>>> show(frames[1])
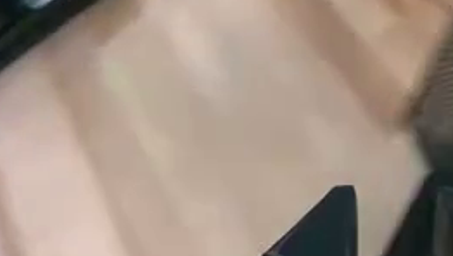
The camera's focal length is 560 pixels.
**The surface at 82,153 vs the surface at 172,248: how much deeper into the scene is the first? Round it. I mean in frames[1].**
approx. 2 in

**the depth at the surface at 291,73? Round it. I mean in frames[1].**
approx. 12 in

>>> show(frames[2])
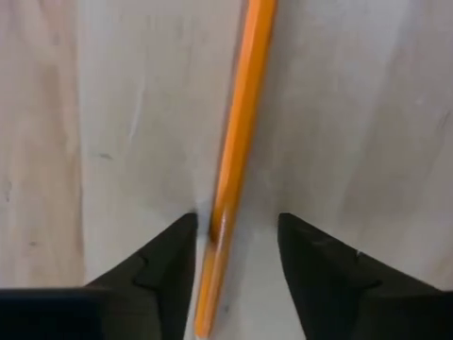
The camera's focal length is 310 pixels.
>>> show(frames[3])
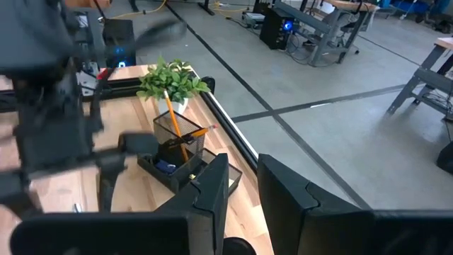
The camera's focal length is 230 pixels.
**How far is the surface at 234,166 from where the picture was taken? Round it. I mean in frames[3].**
approx. 21 in

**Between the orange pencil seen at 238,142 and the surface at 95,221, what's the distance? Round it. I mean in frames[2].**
approx. 2 in

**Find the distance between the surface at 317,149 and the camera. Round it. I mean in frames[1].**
approx. 11 in

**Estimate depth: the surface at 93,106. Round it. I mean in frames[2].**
approx. 3 in

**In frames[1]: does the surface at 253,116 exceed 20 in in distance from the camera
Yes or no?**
no

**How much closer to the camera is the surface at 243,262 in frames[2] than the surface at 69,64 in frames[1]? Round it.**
11 in

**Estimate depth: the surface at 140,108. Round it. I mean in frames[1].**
approx. 14 in

